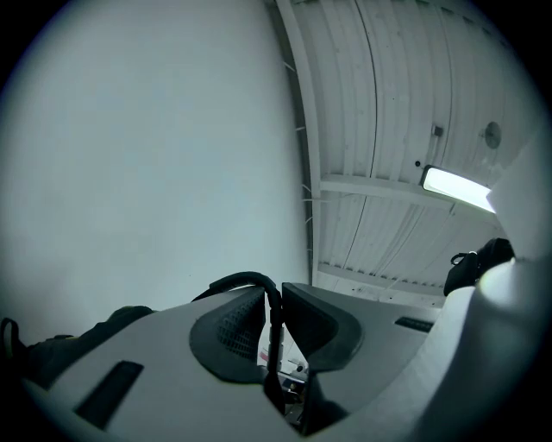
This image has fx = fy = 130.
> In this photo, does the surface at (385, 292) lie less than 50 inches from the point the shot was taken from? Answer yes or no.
No.
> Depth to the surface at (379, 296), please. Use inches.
72.5 inches.
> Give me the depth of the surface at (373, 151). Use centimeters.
72.9 centimeters.
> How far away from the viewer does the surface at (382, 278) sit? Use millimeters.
1567 millimeters.
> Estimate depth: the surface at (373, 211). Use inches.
40.4 inches.
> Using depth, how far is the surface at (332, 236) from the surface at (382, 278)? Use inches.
47.2 inches.
